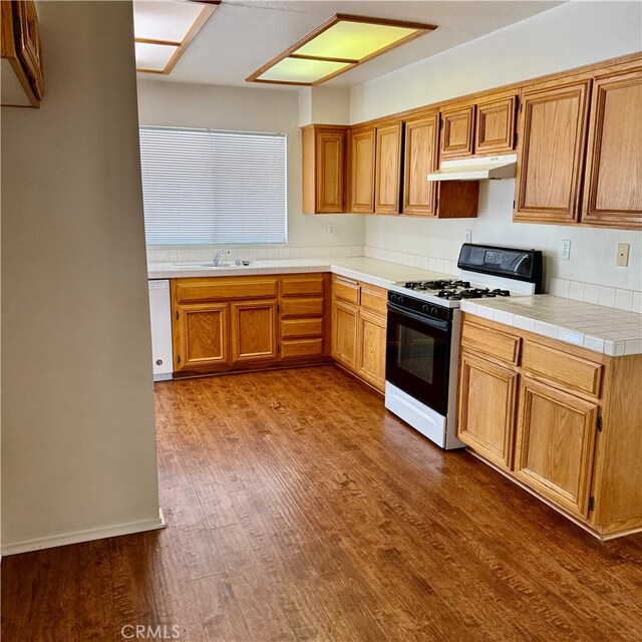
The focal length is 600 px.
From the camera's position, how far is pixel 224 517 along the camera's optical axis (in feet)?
9.29

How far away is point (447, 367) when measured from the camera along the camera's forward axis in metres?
3.51

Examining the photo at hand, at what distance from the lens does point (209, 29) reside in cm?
353

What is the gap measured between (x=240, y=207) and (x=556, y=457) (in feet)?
12.3

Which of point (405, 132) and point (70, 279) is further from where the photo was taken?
point (405, 132)

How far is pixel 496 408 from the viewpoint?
3.19 m

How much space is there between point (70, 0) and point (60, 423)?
1.66m

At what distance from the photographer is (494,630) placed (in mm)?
2090

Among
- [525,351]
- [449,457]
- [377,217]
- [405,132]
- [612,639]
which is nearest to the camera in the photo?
[612,639]

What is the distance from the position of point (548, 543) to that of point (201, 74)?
163 inches

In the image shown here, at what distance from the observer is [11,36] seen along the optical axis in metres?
1.39

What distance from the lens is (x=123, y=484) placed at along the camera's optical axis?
2645mm

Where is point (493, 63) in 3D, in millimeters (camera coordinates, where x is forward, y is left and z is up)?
(3594, -1030, 1541)

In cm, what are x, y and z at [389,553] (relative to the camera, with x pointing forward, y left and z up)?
(255, -29, -99)

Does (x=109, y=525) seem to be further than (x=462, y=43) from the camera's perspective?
No

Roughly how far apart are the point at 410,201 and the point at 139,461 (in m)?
2.77

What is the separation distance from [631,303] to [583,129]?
898 mm

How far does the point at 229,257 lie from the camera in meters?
5.56

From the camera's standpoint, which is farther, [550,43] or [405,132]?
[405,132]

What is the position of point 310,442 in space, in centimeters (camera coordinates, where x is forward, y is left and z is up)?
(371, 7, -75)

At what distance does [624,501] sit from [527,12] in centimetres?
252

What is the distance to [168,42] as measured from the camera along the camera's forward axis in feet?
12.3

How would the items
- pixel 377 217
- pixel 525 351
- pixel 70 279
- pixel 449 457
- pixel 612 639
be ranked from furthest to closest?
pixel 377 217 > pixel 449 457 > pixel 525 351 > pixel 70 279 > pixel 612 639
